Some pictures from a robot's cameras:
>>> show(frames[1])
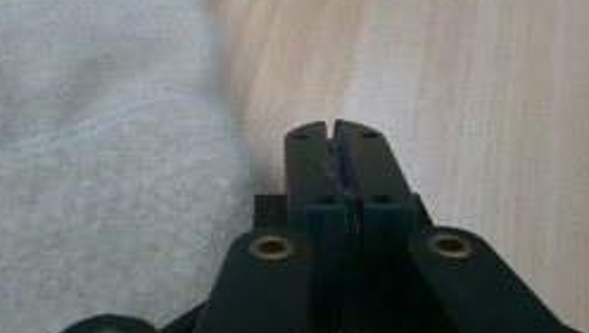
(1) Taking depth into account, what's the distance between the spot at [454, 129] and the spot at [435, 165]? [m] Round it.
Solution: 0.01 m
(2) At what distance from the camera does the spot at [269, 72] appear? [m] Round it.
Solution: 0.12 m
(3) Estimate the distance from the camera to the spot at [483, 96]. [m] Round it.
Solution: 0.14 m
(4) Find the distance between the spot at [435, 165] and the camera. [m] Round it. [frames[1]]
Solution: 0.13 m
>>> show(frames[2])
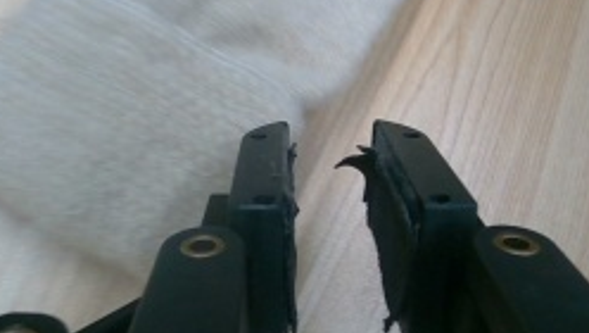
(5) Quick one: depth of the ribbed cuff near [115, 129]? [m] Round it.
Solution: 0.11 m
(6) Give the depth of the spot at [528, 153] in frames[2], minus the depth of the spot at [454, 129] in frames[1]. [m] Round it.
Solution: 0.02 m
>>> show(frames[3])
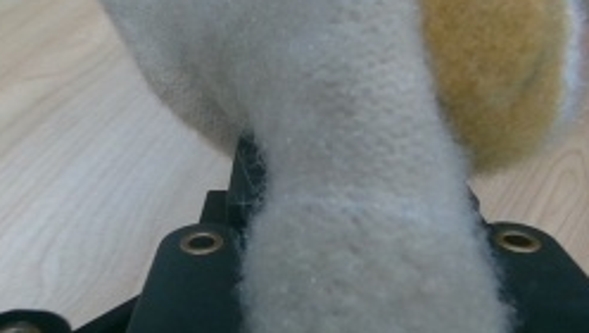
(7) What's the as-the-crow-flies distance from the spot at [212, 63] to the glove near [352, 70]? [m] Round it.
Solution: 0.04 m
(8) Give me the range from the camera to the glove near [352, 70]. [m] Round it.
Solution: 0.07 m
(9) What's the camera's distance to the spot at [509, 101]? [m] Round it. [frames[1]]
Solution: 0.14 m
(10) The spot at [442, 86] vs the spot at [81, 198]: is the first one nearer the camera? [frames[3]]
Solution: yes
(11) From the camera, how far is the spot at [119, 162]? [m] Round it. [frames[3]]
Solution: 0.23 m
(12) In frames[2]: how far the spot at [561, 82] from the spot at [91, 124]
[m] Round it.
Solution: 0.14 m
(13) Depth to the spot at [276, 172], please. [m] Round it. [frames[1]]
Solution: 0.11 m
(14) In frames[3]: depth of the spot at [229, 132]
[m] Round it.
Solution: 0.10 m
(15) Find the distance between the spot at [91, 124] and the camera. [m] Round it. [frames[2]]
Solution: 0.11 m
